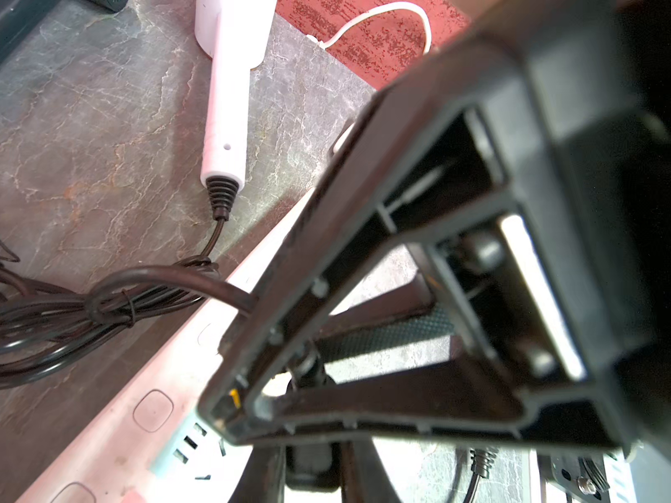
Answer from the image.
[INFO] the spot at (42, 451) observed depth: 12.9 cm
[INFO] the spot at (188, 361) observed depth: 14.9 cm
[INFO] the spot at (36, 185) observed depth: 17.2 cm
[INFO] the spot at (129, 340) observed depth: 16.3 cm
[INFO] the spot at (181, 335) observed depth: 15.2 cm
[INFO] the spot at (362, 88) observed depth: 40.0 cm
